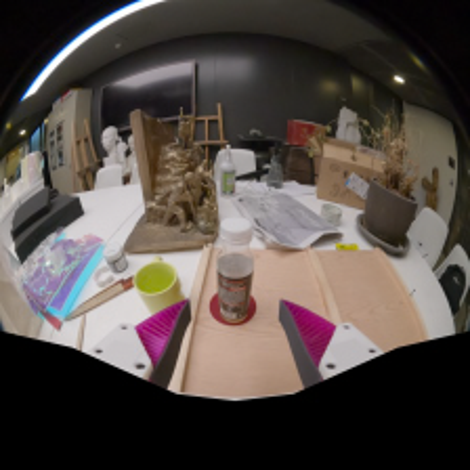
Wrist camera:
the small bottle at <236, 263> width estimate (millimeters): 45
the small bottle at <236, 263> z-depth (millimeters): 234
